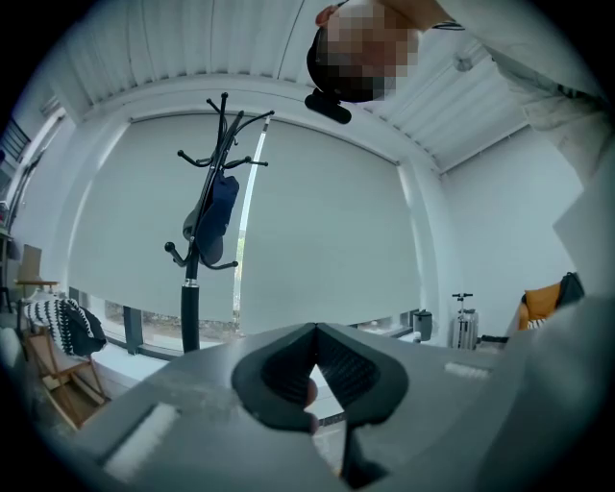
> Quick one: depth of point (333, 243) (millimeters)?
1104
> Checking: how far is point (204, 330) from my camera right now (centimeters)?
82.8
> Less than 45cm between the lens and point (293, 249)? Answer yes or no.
no
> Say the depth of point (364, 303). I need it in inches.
42.9
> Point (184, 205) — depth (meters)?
0.791
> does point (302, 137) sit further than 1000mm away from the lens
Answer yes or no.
yes
